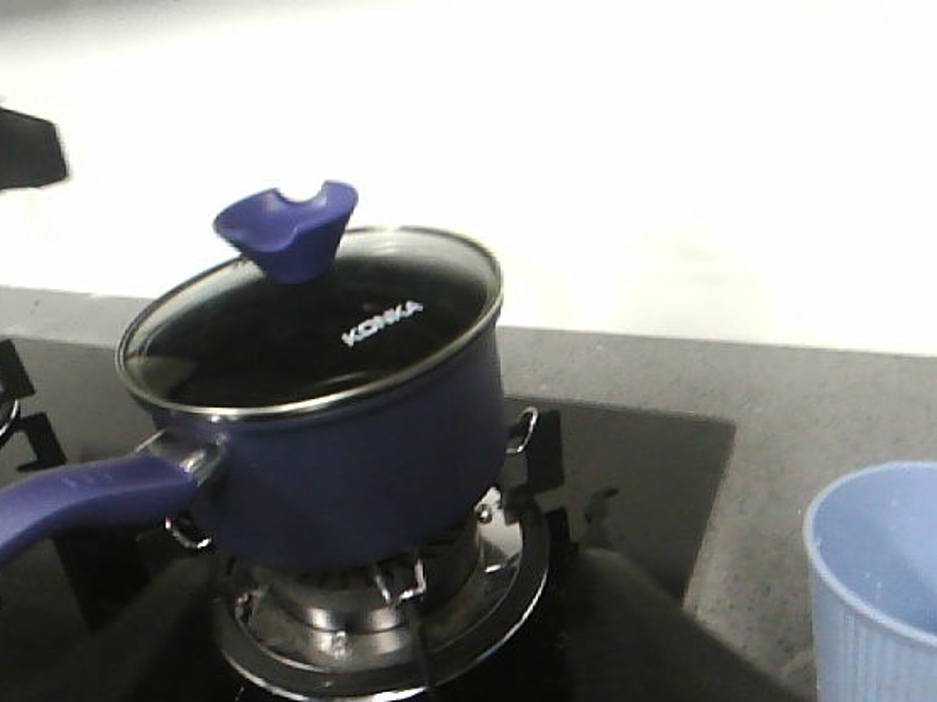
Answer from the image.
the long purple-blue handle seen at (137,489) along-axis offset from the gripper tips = 0.148 meters
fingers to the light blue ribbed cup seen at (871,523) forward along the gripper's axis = 0.153 meters
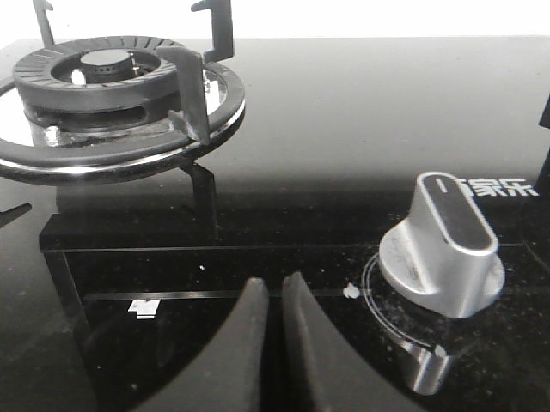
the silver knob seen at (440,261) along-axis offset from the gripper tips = 0.019 meters
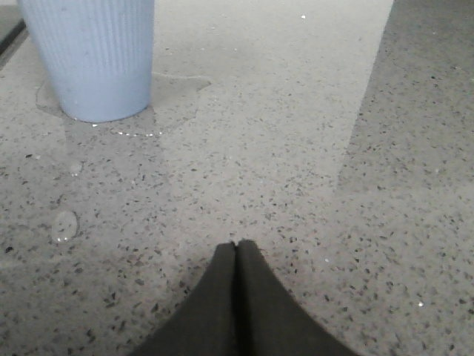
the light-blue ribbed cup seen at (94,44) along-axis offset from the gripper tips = 0.102 meters
